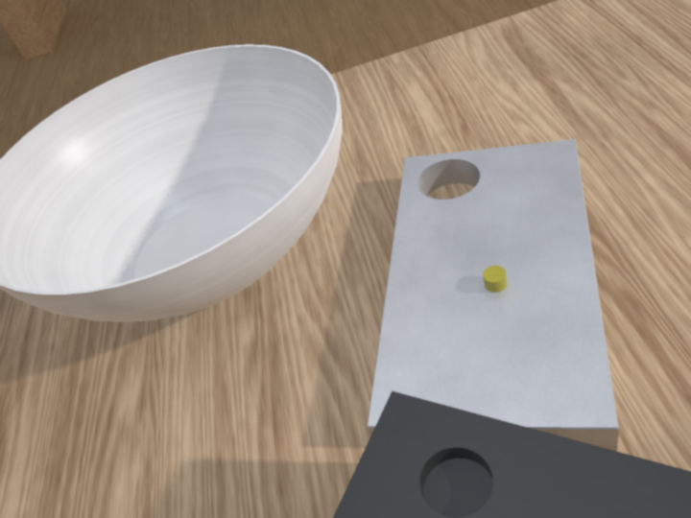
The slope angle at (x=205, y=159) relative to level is 43 degrees.
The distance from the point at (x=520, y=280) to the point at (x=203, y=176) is 226 millimeters.
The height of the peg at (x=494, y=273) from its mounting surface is 7 millimeters.
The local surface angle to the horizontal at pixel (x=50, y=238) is 53 degrees.
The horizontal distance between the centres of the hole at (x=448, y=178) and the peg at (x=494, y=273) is 84 millimeters.
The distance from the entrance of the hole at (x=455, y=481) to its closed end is 7 millimeters.
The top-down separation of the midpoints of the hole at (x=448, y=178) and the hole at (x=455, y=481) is 195 millimeters.
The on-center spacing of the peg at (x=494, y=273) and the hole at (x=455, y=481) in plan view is 115 millimeters.
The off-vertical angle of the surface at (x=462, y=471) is 90 degrees.
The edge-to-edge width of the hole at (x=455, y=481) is 23 millimeters.
